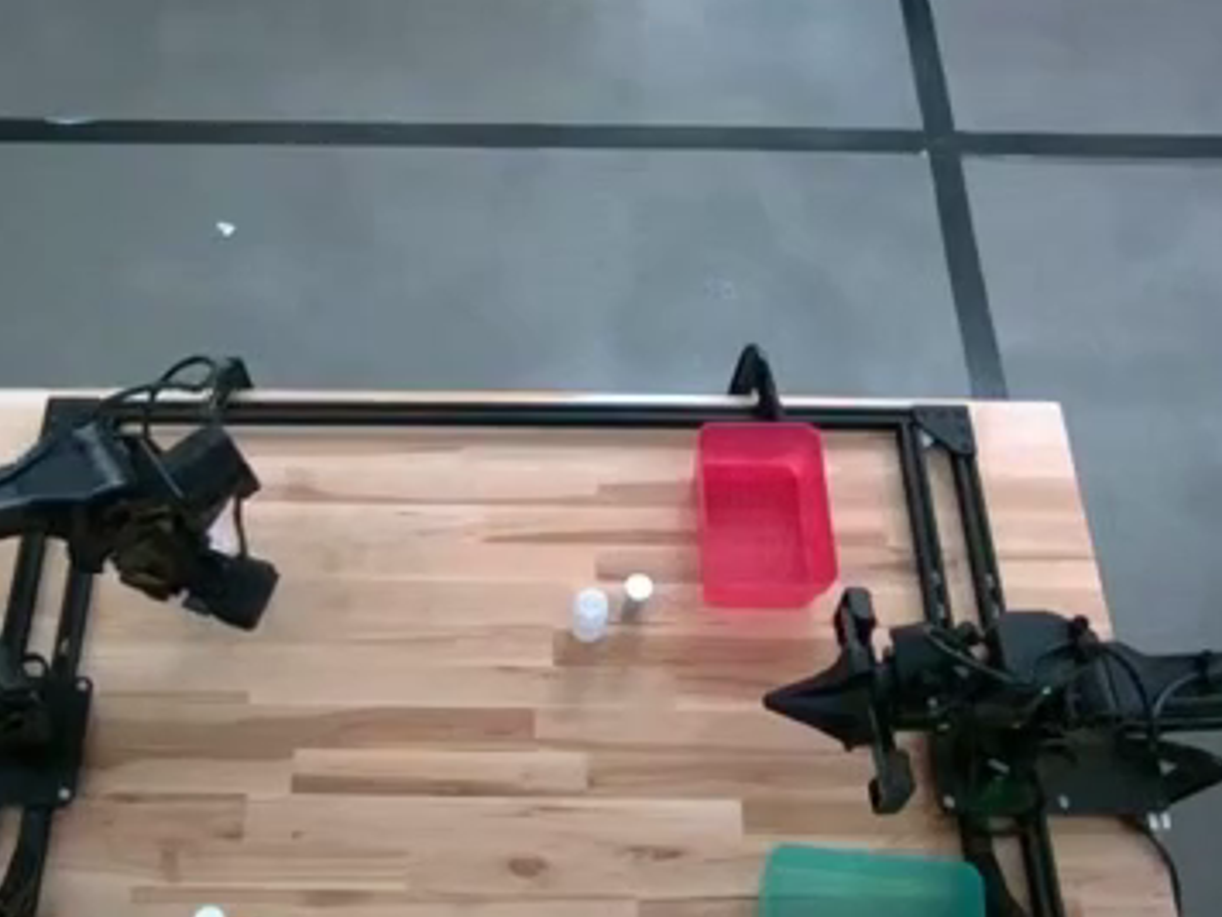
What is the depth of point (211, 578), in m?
0.956
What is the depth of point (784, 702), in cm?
87.3
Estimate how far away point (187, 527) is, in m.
0.928
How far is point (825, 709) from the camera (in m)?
0.862
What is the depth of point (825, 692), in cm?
88.3
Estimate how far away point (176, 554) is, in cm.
91.6
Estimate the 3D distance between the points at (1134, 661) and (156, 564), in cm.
79.0
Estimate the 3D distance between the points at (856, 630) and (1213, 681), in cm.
27.3
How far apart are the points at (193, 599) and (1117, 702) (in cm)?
76.6
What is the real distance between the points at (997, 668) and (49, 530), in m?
0.700
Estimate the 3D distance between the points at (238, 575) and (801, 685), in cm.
48.1
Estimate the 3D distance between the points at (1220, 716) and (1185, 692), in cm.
8.8
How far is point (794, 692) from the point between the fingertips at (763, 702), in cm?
2.6
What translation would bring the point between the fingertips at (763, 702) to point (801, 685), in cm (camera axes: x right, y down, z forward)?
2.9, -1.4, -0.5
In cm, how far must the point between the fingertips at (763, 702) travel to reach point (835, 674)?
6.0
